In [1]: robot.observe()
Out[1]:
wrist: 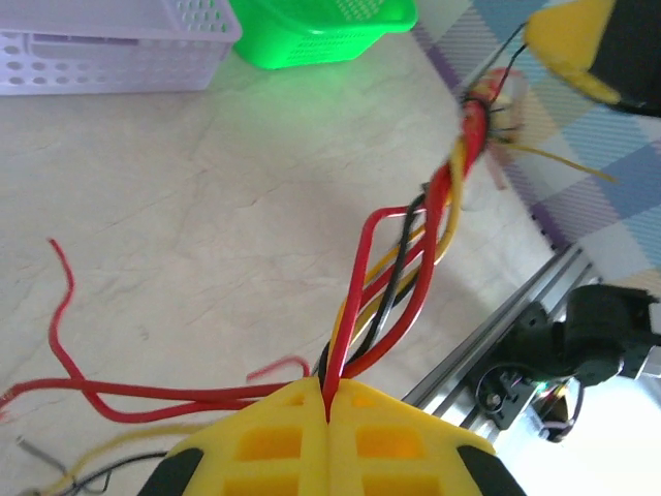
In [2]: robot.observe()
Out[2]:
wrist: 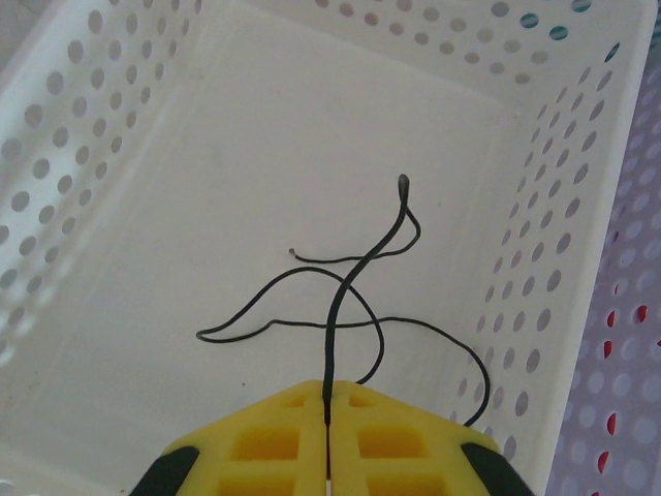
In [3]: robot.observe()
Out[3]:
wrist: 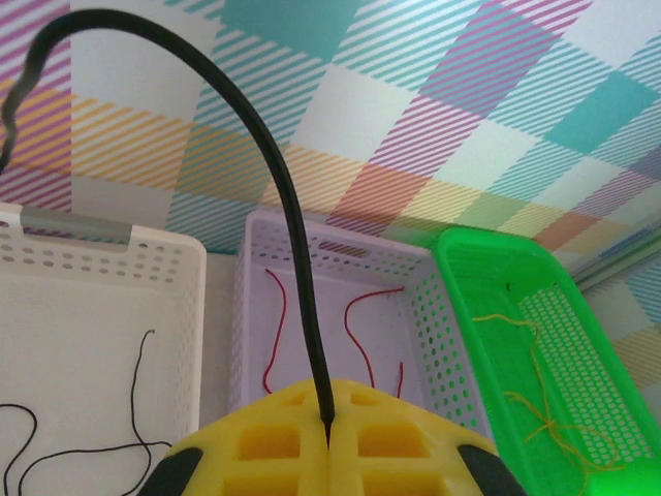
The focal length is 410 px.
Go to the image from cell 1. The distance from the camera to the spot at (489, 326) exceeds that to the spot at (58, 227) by 20 cm.
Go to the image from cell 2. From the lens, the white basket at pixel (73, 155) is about 17 cm away.
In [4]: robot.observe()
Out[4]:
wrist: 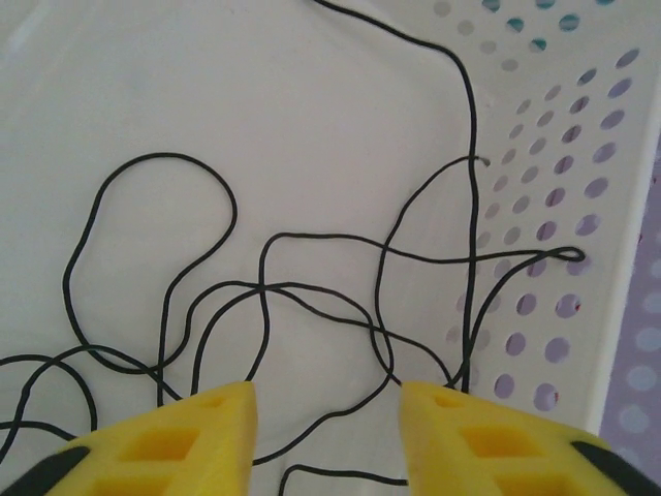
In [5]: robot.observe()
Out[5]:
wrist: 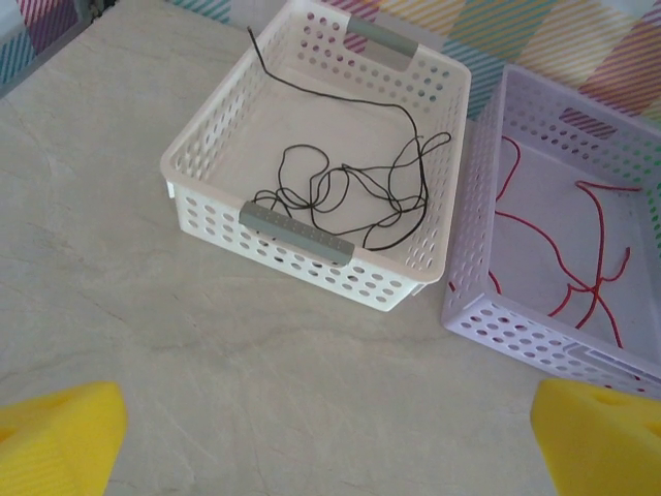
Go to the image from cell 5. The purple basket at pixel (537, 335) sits 30 cm from the camera.
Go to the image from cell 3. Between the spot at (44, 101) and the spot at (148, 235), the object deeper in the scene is the spot at (148, 235).
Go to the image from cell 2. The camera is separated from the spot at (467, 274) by 21 cm.
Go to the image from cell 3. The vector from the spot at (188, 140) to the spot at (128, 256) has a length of 12 cm.
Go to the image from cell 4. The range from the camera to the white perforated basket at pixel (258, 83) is 17 cm.
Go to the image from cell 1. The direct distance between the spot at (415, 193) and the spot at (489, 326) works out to 19 cm.
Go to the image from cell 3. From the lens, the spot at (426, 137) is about 40 cm away.
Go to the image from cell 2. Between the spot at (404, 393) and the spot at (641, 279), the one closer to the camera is the spot at (641, 279).
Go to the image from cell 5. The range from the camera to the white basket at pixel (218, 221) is 30 cm.
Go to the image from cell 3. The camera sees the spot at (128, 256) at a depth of 37 cm.
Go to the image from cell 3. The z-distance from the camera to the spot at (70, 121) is 31 cm.
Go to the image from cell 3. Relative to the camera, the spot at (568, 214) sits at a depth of 59 cm.
